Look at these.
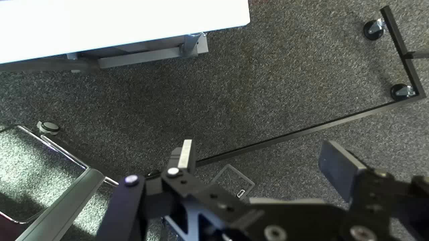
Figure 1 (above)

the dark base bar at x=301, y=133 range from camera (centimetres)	121.6
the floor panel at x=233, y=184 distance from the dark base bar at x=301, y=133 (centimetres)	45.4
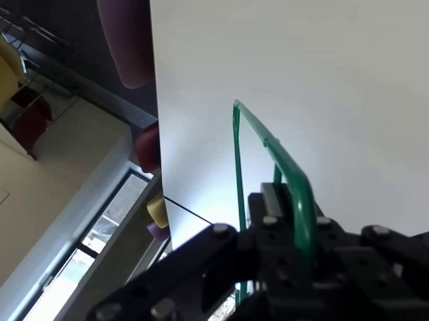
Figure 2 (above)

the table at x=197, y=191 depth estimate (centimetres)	139.0
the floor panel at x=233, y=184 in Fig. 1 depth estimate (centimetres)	124.6
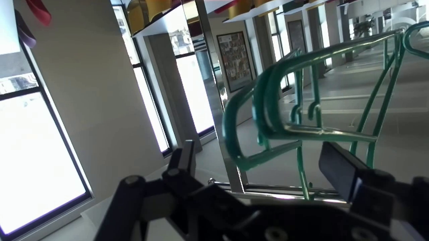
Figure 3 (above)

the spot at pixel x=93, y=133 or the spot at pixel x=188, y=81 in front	spot at pixel x=93, y=133
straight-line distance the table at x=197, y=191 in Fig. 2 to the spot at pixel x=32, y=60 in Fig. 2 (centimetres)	248.9
